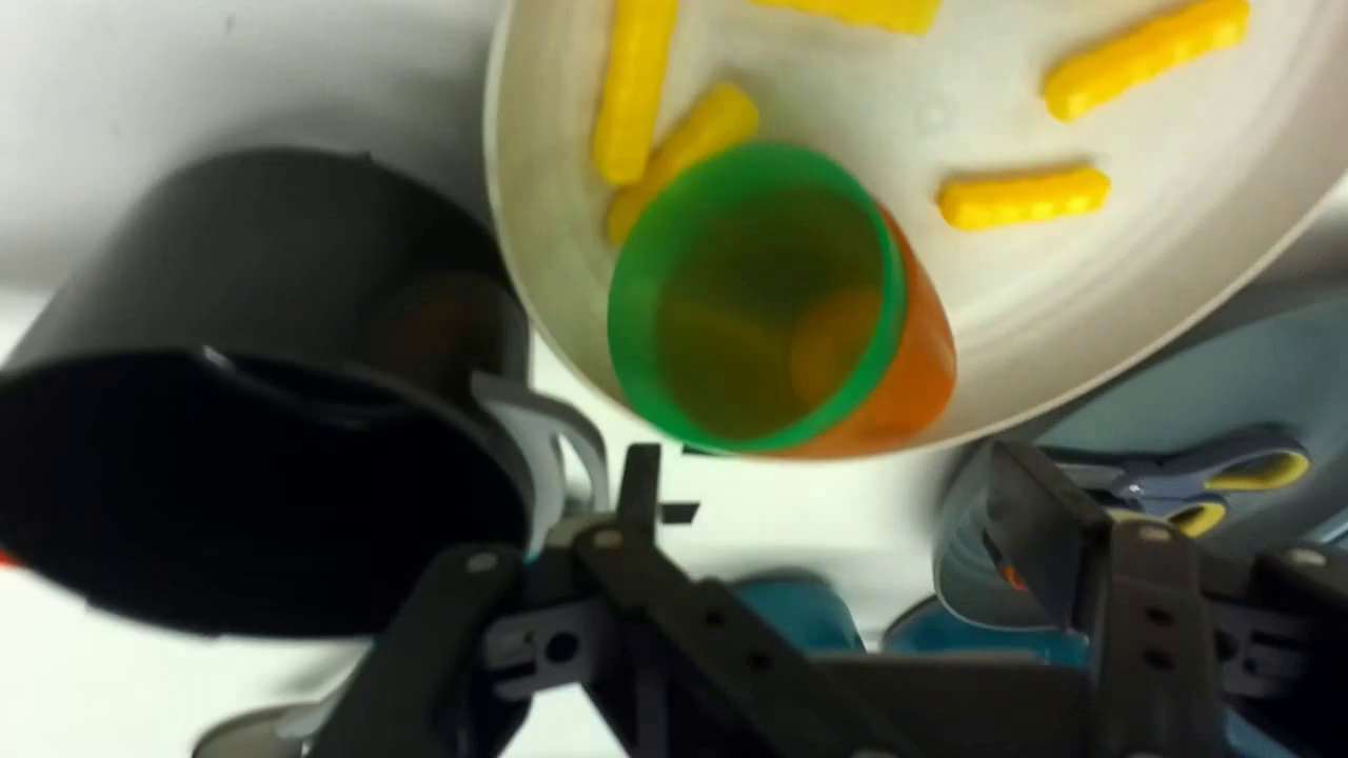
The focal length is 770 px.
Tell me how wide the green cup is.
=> 7.4 centimetres
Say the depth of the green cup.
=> 19.4 centimetres
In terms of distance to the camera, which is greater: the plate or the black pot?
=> the plate
